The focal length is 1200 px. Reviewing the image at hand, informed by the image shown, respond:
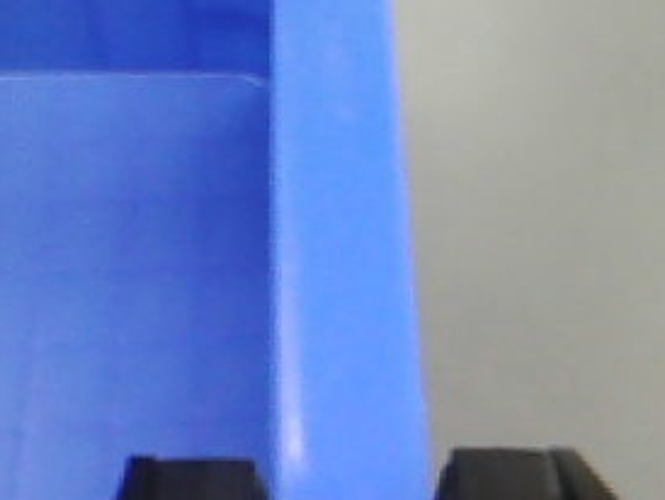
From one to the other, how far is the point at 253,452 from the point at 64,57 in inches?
6.26

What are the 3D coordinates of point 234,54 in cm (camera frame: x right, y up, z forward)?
(-3.3, 6.5, 39.8)

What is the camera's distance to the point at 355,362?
0.379 feet

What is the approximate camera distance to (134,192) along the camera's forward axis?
14.72 inches

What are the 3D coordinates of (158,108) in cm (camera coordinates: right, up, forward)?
(-6.1, 5.0, 41.9)

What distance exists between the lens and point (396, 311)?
0.420ft

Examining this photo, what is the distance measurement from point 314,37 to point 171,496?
0.06 m

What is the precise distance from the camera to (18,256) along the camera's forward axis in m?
0.33

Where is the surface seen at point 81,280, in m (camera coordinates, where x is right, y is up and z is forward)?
(-0.071, -0.009, 0.338)

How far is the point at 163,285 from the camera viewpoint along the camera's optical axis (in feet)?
1.14

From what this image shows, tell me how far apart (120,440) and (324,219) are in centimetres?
18.6

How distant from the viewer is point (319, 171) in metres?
0.13

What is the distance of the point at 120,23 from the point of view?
1.220 feet

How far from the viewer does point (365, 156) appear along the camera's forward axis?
137 millimetres

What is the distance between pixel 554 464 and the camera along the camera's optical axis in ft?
0.38
